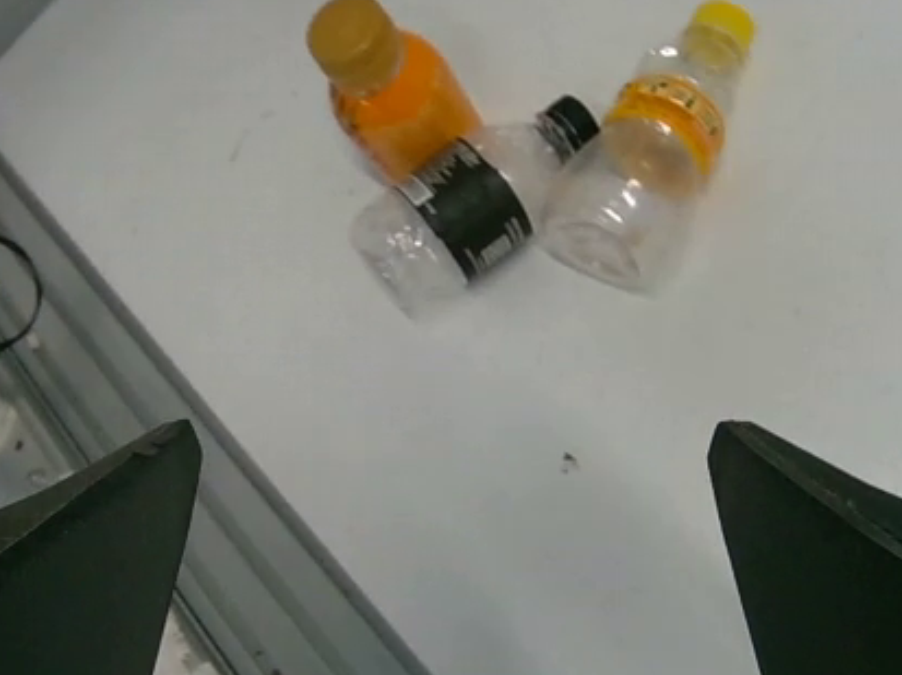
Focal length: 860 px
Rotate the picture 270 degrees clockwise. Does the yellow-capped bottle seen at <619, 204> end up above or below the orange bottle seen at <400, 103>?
Above

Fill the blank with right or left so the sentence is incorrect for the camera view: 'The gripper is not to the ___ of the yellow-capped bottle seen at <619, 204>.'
Left

